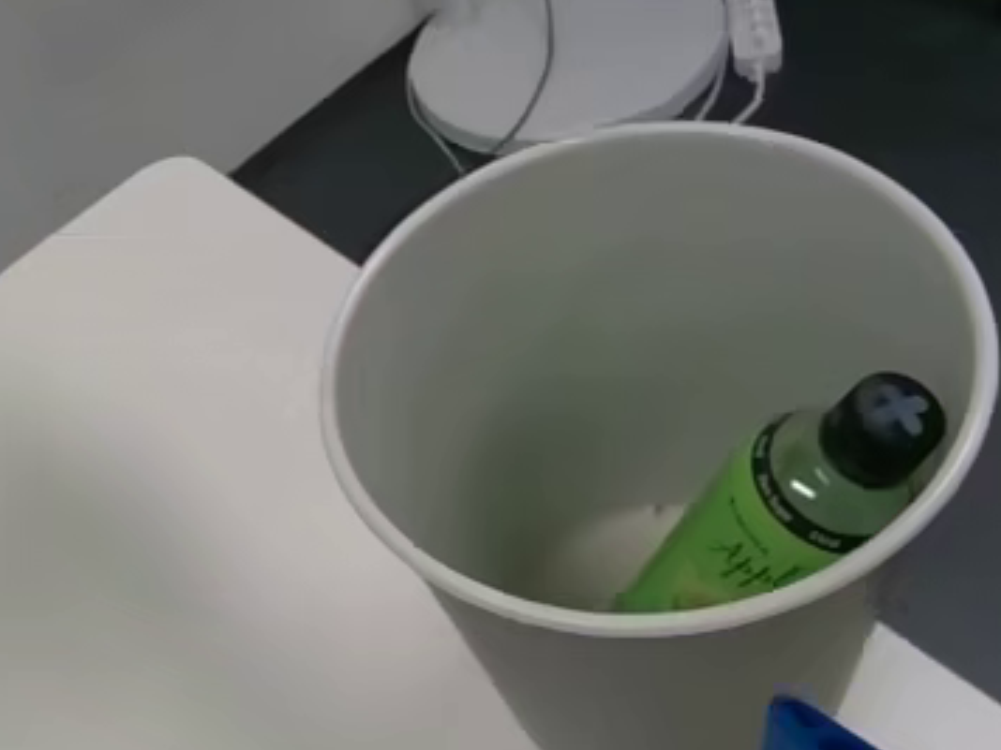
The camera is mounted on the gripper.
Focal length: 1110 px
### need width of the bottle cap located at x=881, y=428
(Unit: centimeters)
3.4 centimeters

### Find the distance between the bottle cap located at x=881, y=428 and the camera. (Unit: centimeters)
32.9 centimeters

